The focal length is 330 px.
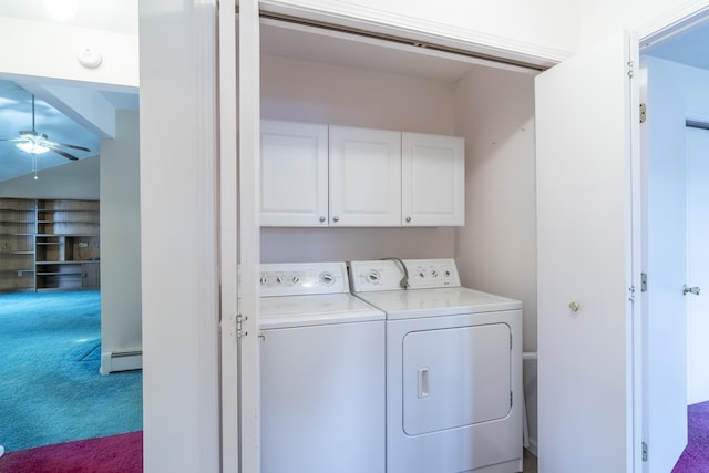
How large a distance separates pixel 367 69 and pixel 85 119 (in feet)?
7.62

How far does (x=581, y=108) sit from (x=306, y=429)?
1801 millimetres

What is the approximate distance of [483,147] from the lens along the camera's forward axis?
233cm

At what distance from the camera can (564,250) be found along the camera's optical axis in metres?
1.44

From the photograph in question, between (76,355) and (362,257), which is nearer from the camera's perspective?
(362,257)

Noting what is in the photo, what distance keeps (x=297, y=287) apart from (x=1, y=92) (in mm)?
3828

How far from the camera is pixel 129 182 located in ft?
10.3

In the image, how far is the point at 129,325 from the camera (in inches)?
124

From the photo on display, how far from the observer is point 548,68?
157 cm

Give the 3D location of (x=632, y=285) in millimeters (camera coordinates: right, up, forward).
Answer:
(1025, -180, 1209)

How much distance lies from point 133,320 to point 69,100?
77.1 inches

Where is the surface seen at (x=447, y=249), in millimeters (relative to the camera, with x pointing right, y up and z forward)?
(737, -106, 2605)

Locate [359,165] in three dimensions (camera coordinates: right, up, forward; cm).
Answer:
(3, 44, 205)

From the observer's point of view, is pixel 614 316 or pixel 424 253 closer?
pixel 614 316

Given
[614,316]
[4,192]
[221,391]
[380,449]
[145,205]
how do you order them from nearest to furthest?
[145,205] < [221,391] < [614,316] < [380,449] < [4,192]

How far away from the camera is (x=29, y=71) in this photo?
1872mm

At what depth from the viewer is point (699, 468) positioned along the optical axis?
1735mm

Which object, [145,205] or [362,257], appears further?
[362,257]

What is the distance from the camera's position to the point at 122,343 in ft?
10.2

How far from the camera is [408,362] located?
1576 mm

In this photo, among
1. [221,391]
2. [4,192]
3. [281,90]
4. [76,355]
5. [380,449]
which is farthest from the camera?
[4,192]

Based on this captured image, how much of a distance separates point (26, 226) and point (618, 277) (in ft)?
34.6

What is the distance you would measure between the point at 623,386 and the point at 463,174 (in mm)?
1472
